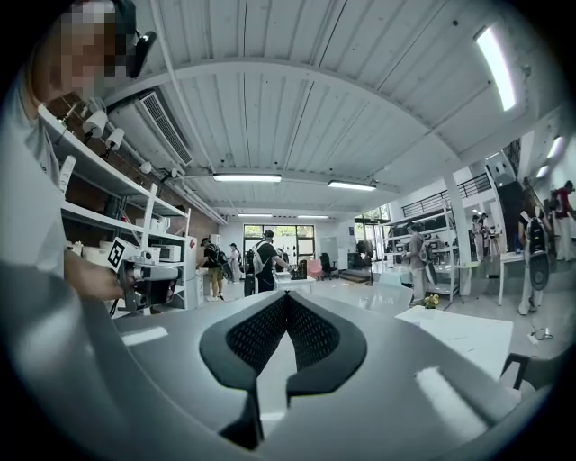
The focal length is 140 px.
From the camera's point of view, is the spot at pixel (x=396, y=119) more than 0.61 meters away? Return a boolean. True
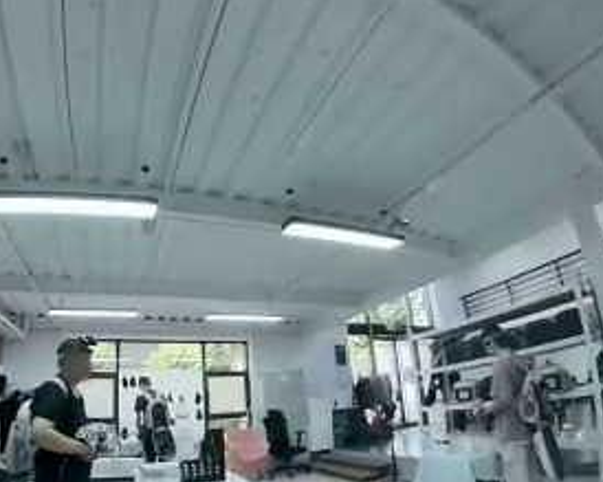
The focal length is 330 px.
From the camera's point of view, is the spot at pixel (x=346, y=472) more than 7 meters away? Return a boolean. False
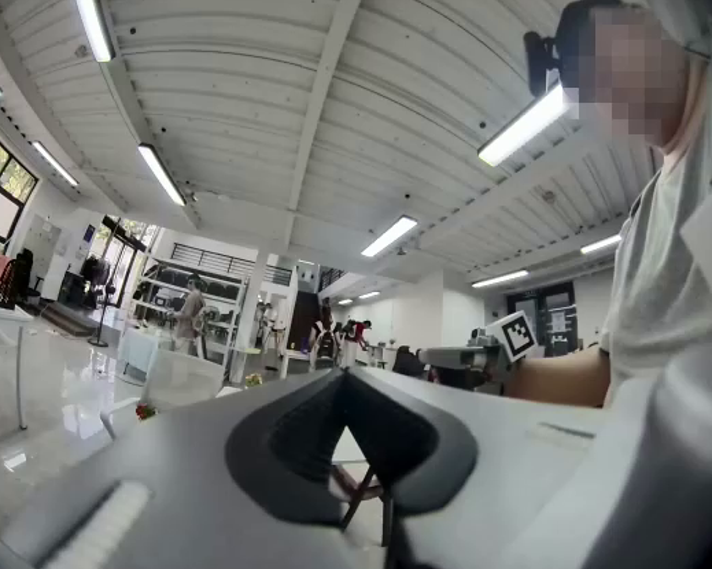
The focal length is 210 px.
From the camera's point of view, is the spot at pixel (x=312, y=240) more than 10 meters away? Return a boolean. False
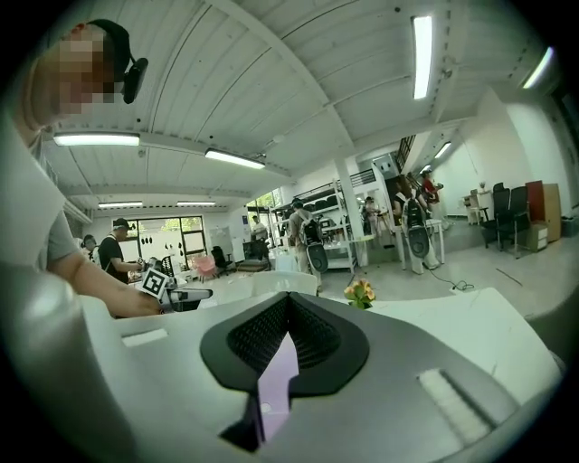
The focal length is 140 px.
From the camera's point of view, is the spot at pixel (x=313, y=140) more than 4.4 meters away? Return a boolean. False
